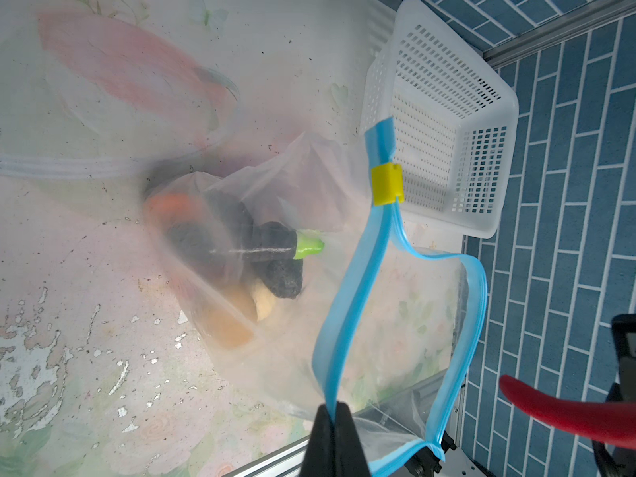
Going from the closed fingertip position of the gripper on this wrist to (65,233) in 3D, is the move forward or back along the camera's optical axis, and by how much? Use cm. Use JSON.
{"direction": "forward", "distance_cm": 20.5}

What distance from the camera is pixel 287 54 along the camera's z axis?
400mm

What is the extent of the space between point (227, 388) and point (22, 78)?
0.391 m

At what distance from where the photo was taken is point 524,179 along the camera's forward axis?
2.009ft

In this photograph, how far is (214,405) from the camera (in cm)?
38.3

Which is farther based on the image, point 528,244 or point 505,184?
point 528,244

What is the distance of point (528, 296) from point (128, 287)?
0.779 m

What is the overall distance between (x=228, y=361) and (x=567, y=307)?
684 mm

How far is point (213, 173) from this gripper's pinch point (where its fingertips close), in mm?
333

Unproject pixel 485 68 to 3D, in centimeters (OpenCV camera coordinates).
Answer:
(28.6, -26.7, 46.3)

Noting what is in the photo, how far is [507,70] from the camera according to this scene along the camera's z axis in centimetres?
64.6

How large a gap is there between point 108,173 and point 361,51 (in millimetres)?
401

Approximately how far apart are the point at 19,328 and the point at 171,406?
0.593ft

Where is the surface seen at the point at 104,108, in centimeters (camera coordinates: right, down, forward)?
(-22.3, -12.7, 30.5)

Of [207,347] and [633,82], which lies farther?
[633,82]

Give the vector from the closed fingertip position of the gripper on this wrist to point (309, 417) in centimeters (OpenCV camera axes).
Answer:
(-1.8, 22.7, 34.7)

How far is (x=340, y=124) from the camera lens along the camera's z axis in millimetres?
452

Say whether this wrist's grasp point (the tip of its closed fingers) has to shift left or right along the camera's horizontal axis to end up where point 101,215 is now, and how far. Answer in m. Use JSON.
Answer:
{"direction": "left", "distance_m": 0.240}

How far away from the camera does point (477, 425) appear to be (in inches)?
27.57

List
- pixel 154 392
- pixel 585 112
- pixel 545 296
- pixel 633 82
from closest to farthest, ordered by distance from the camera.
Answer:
pixel 154 392 → pixel 633 82 → pixel 585 112 → pixel 545 296

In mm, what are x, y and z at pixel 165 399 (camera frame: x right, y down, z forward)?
(-201, 200, 351)

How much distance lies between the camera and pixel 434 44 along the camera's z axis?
0.421m

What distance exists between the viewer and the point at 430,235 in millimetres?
597

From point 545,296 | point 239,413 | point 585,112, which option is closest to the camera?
point 239,413

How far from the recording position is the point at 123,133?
12.37 inches

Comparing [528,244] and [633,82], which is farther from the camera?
[528,244]

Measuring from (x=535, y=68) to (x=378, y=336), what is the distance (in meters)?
0.648
